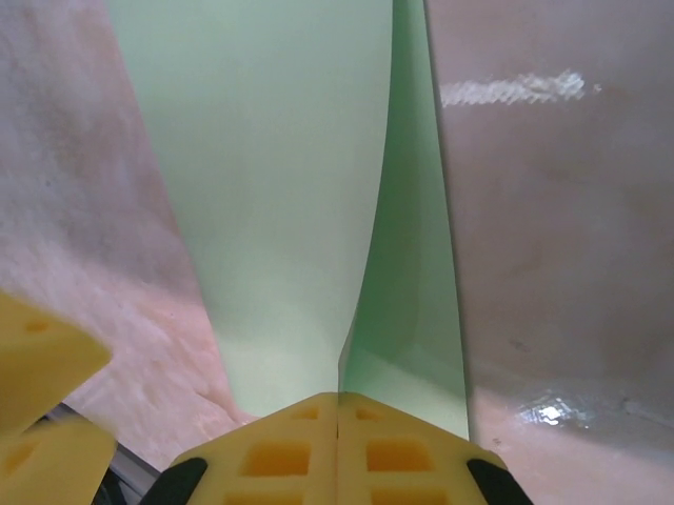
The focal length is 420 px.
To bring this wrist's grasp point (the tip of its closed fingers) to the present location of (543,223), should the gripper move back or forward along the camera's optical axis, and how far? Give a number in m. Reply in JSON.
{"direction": "back", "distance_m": 0.017}

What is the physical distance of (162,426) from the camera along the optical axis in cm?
21.7

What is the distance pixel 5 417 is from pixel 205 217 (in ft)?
0.234

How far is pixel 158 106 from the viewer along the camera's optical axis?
0.126 meters

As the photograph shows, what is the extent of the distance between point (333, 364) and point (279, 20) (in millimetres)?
90

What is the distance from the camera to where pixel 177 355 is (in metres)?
0.178

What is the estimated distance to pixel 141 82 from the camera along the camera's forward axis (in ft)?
0.416

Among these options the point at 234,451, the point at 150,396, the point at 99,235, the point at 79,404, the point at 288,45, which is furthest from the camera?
the point at 79,404

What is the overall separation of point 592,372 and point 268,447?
0.208 feet

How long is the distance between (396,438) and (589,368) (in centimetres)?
4.2

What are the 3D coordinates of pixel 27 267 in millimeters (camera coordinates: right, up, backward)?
(-190, -7, -252)

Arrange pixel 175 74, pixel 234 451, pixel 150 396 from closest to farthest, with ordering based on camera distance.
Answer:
pixel 234 451 < pixel 175 74 < pixel 150 396

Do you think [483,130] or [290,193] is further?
[290,193]

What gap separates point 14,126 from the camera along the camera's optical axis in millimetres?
190

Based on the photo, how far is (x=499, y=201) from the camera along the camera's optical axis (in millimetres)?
79

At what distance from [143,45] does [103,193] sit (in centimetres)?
6.8

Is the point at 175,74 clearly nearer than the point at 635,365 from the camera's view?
No

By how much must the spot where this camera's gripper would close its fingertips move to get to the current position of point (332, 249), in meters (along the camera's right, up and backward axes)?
(-0.002, 0.037, -0.014)

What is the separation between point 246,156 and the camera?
112 mm

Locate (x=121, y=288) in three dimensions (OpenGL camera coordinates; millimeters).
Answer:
(-98, -14, -186)

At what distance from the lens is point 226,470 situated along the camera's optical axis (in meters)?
0.060

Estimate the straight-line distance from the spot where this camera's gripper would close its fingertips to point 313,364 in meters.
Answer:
0.034

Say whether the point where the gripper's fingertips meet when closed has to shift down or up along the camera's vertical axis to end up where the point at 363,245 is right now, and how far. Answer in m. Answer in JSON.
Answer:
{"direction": "up", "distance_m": 0.038}

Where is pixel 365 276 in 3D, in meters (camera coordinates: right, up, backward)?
(0.007, -0.005, -0.104)

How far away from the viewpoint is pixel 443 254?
9.0cm

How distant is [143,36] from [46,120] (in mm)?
83
